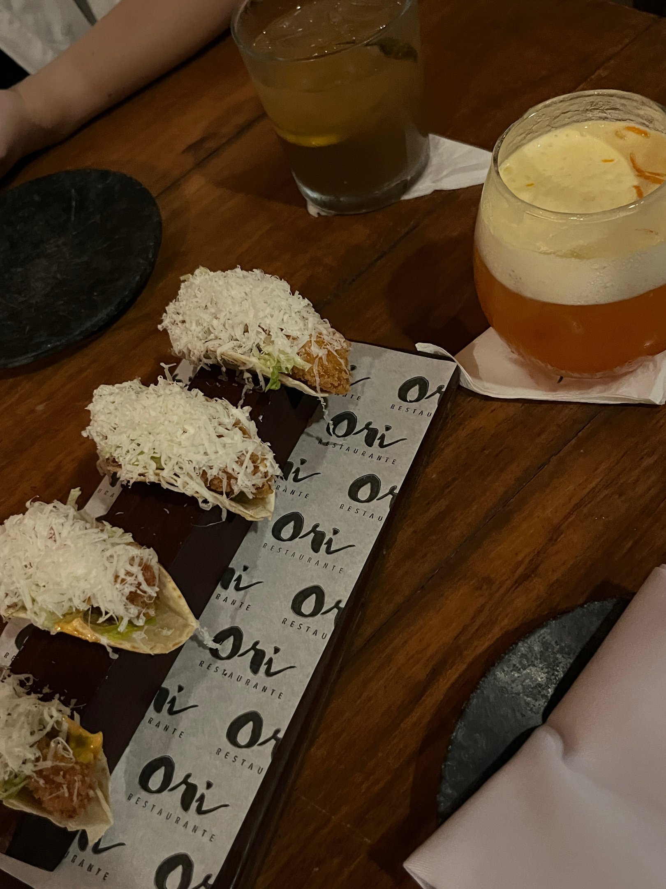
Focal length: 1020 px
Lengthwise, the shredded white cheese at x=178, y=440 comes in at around 84 millimeters.
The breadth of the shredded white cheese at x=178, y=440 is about 42 millimeters.
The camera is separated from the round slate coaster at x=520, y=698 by 377 millimeters.
